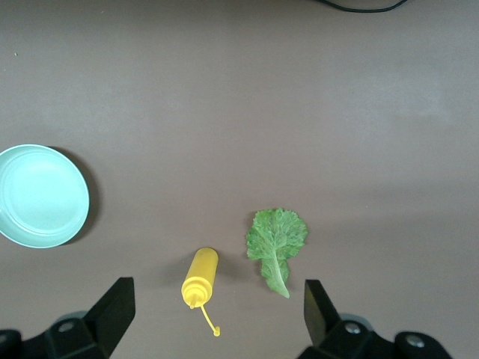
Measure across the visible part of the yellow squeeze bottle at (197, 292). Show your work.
Real span ~ 4.5 cm
Edges: (182, 292), (212, 292)
Apparent span = 212 - 182 = 30 px
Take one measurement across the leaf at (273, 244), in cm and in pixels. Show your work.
Real span ~ 13.8 cm
Edges: (264, 277), (284, 209)
Apparent span = sqrt((284 - 264)**2 + (277 - 209)**2) = 71 px
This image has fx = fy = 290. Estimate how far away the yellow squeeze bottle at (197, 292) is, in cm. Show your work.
Distance from the camera = focal length * real span / apparent span = 290 * 4.5 / 30 = 43.5 cm
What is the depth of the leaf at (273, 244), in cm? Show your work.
Distance from the camera = focal length * real span / apparent span = 290 * 13.8 / 71 = 56.4 cm
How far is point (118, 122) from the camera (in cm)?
54.3
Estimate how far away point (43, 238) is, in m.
0.562
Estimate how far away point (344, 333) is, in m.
0.101
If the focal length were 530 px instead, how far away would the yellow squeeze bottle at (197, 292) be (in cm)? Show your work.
Distance from the camera = focal length * real span / apparent span = 530 * 4.5 / 30 = 79.5 cm
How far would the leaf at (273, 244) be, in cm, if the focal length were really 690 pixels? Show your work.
Distance from the camera = focal length * real span / apparent span = 690 * 13.8 / 71 = 134.1 cm
